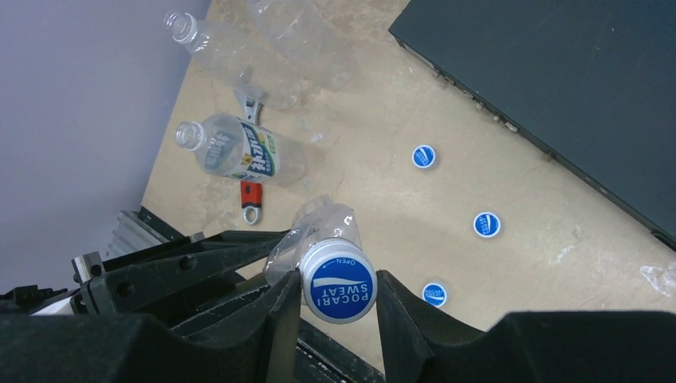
If we cropped this photo down to only its left half, would the bottle located at (229, 53) still be in it?
Yes.
From the middle of the image, which direction, left or right, should a sideways sweep go so that it reaches the border having never met the blue cap located at (486, 221)?
Left.
Holding the bottle located at (229, 53) still, which way must the gripper be shifted, left or right as the camera sees it, to end up at the bottle located at (229, 53)?
Left.
In a horizontally flipped print of this photo, which half, right or left, should you tell a friend to check for the blue cap located at (486, 221)?
Left.
If the robot collected items in top-down order as shown in the photo, which of the blue cap located at (486, 221) or the bottle located at (229, 53) would be collected earlier?
The bottle.
